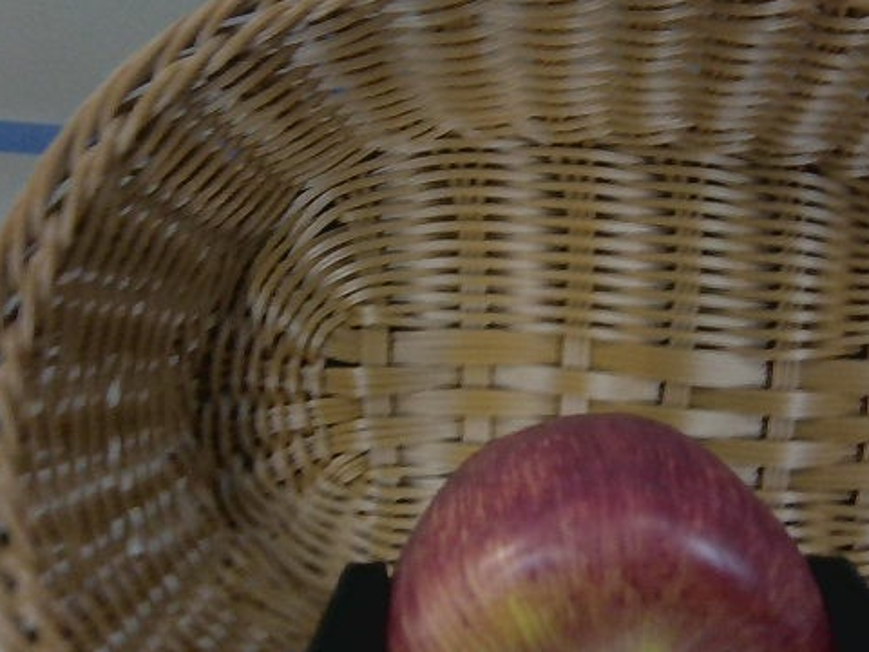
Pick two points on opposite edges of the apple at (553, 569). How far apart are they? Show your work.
Real span ≈ 6.7 cm
Endpoints: (395, 569), (808, 569)
Span in the image = 808 − 395 = 413 px
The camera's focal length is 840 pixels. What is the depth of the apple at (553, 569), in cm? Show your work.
Depth = focal length × real span ÷ span in the image = 840 × 6.7 ÷ 413 = 13.6 cm
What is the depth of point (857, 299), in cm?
26.9
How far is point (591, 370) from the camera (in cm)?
26.2
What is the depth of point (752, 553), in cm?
13.2
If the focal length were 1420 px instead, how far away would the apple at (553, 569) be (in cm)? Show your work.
Depth = focal length × real span ÷ span in the image = 1420 × 6.7 ÷ 413 = 23.0 cm
